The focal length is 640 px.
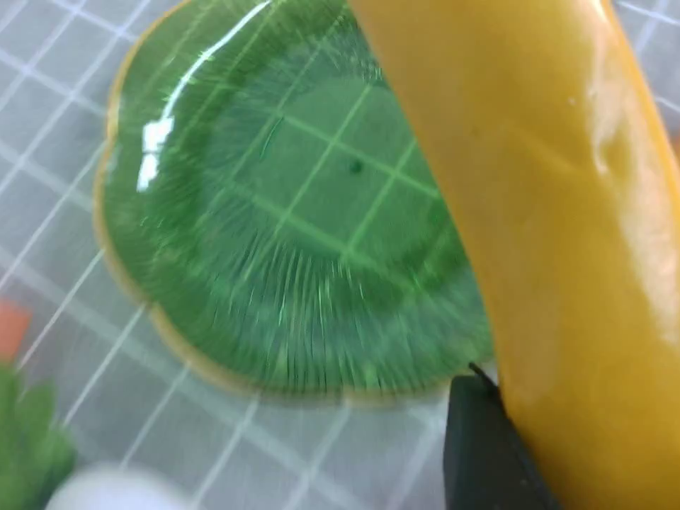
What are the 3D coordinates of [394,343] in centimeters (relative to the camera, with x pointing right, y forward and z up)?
(2.6, 30.9, -4.3)

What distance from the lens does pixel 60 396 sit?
0.32m

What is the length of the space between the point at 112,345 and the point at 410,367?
15.5 centimetres

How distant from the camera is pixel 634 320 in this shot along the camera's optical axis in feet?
0.28

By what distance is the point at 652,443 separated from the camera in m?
0.09

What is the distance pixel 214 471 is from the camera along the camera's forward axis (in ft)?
0.99

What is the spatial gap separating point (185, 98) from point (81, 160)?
0.260 feet

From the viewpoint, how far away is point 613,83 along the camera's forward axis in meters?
0.09

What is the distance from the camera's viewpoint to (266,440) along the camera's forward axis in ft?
0.99

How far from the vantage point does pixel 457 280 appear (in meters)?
0.32

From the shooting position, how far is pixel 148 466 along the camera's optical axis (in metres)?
0.30

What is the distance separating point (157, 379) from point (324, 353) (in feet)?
0.28

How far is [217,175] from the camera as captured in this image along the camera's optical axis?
356mm

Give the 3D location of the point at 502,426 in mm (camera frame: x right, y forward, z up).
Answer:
(24, 93, -25)

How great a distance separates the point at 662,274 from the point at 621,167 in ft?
0.05

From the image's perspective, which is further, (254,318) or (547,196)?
(254,318)

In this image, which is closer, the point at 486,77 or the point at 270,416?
the point at 486,77

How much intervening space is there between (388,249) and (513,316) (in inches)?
9.34

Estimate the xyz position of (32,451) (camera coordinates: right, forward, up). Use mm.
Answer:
(-135, 280, -87)

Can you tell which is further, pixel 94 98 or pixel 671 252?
pixel 94 98

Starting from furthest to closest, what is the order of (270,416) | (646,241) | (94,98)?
(94,98) → (270,416) → (646,241)

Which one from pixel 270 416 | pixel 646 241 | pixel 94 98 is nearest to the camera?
pixel 646 241
